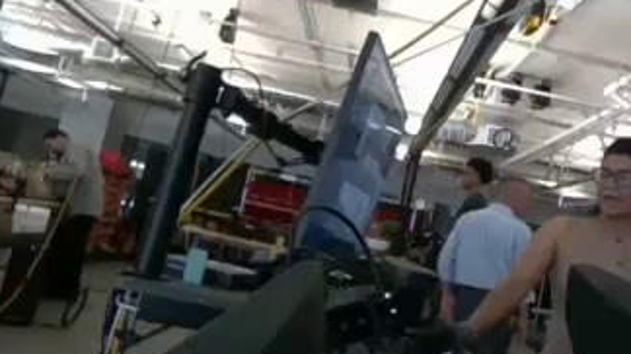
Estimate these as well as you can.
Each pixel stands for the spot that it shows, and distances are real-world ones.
(1) Distance between the spot at pixel [88, 76] and the spot at pixel [76, 88] please
Solution: 0.12 metres.
(2) What's the camera's distance to the spot at pixel [88, 76]?
Solution: 4.86 metres.
(3) What depth does the camera see the spot at pixel [152, 135] at?
Solution: 4.77 metres.
(4) From where the camera is, is the spot at pixel [90, 43] the more distant one compared to the spot at pixel [2, 209]? (Y/N)
Solution: Y.
(5) Measure the straight-line distance from the spot at pixel [152, 135] to the spot at pixel [482, 96].
Solution: 2.41 metres.
(6) What is the direct line distance between the spot at pixel [90, 43] and the spot at pixel [84, 28]?
Solution: 0.12 metres.
